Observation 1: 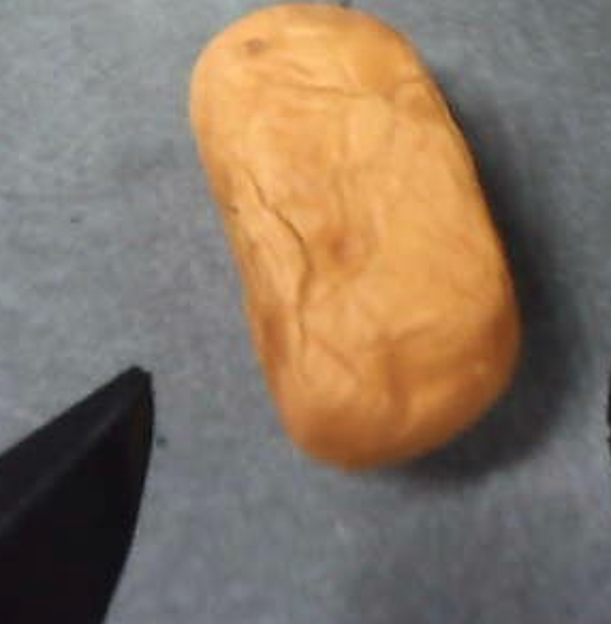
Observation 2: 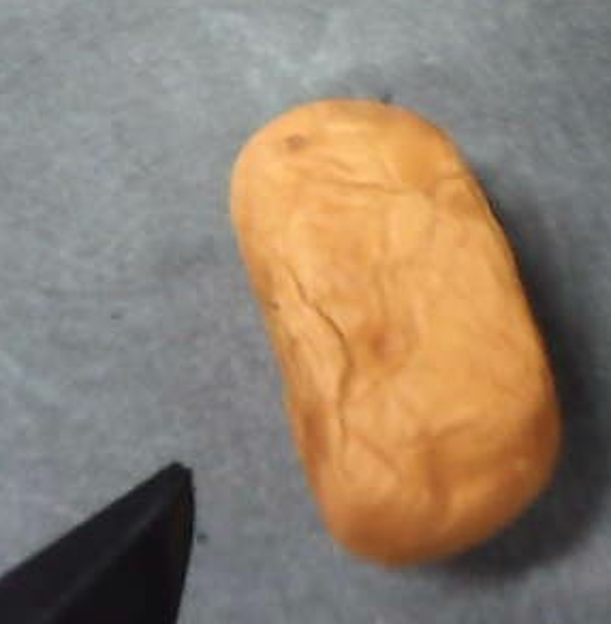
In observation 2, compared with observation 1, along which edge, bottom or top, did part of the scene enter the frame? top
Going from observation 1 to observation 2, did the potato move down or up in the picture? down
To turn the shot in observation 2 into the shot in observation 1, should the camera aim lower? yes
